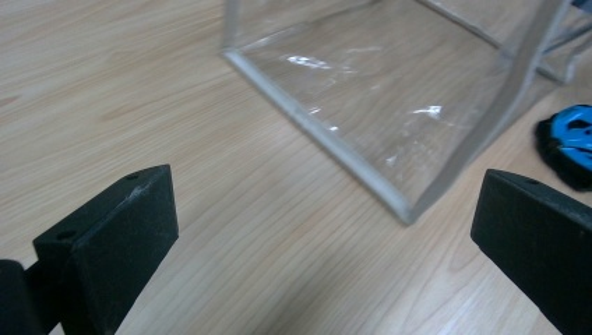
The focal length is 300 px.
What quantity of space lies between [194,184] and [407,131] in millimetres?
160

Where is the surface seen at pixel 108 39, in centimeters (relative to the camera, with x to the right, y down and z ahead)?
(-16.1, -11.0, 25.9)

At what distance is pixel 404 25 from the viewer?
0.317 meters

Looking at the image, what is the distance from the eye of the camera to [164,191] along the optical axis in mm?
80

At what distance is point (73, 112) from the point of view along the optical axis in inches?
8.35

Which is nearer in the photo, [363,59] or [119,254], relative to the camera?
[119,254]

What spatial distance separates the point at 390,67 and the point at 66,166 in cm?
26.2

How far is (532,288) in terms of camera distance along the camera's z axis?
6.8 centimetres

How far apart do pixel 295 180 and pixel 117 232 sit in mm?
141

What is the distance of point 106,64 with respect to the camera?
0.242 metres

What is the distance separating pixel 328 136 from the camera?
22.1 cm

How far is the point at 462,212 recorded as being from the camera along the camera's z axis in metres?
0.197

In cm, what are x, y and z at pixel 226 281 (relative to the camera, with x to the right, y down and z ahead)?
(-3.6, 6.1, 16.0)

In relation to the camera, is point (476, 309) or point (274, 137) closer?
point (476, 309)

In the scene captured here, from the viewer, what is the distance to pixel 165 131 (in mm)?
210

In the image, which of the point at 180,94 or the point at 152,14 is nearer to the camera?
the point at 180,94

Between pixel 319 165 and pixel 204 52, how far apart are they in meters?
0.147

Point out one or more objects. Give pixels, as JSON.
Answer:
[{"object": "clear bag", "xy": [391, 91]}]
